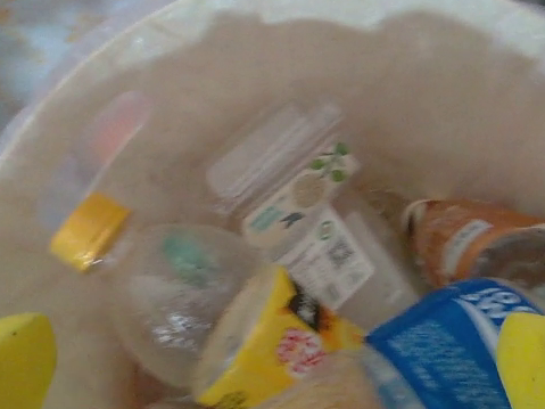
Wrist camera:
- Suppose the bin seen at column 470, row 95 gets nudged to the left in the picture; would it end up more centred?
- yes
- Should a rope on the bin seen at column 470, row 95 be pulled rightwards to centre it in the frame?
- no
